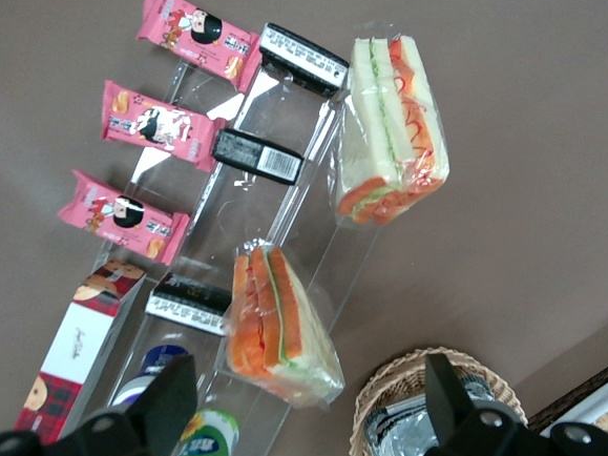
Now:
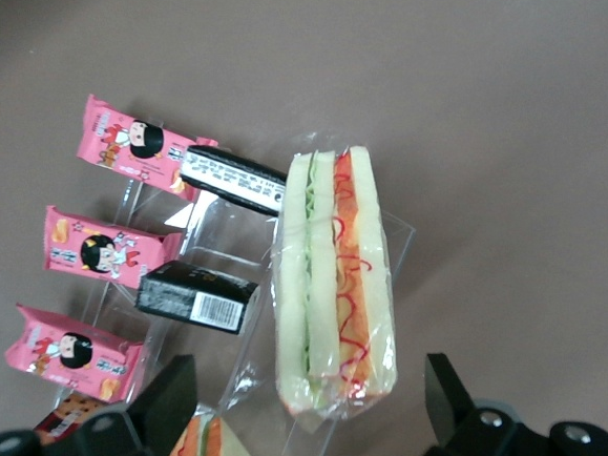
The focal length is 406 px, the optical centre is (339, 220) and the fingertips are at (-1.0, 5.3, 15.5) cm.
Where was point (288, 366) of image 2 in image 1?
[379, 156]
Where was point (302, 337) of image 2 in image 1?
[386, 143]
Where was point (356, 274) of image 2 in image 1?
[418, 111]
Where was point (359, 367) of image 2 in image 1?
[427, 159]
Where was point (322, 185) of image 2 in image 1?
[383, 58]
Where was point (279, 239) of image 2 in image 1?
[357, 86]
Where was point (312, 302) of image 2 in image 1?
[390, 123]
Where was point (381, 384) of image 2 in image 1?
[442, 171]
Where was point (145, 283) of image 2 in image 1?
[222, 135]
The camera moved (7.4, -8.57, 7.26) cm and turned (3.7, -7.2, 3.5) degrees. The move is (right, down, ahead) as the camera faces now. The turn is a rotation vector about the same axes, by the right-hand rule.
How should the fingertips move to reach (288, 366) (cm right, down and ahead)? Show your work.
Same point in image 1: (379, 156)
Lens distortion: small
Without the rotation = (379, 156) rotated by (-3.7, 7.2, -3.5) degrees = (428, 178)
Disparity in y = 178 - 366 = -188 px
Pixels from centre = 178 - 220 = -42 px
Depth = (focal length * move down - pixels from centre * move ahead) / disparity = (406 * (-8.57) - (-42) * 7.26) / (-188) = (-3479.42 - (-304.92)) / (-188) = -3174.5 / (-188) = 16.9 cm
Right of the camera = (x - centre x) * depth / focal length = (288 - 339) * 16.9 / 406 = -2.1 cm
Down from the camera = (y - centre y) * depth / focal length = (366 - 220) * 16.9 / 406 = 6.1 cm
From the fingertips = (right, down, depth) - fingertips = (-2.1, 6.1, 16.9) - (-1.0, 5.3, 15.5) = (-1.1, 0.8, 1.4) cm
Would the fingertips close on that exact spot? maybe
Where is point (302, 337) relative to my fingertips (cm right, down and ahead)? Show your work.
Same point in image 1: (386, 143)
Lens distortion: small
Without the rotation = (386, 143) rotated by (-3.7, 7.2, -3.5) degrees = (434, 164)
Disparity in y = 164 - 337 = -173 px
Pixels from centre = 164 - 220 = -56 px
Depth = (focal length * move down - pixels from centre * move ahead) / disparity = (406 * (-8.57) - (-56) * 7.26) / (-173) = (-3479.42 - (-406.56)) / (-173) = -3072.86 / (-173) = 17.8 cm
Right of the camera = (x - centre x) * depth / focal length = (302 - 339) * 17.8 / 406 = -1.6 cm
Down from the camera = (y - centre y) * depth / focal length = (337 - 220) * 17.8 / 406 = 5.1 cm
From the fingertips = (right, down, depth) - fingertips = (-1.6, 5.1, 17.8) - (-1.0, 5.3, 15.5) = (-0.6, -0.2, 2.3) cm
Would the fingertips close on that exact spot? no
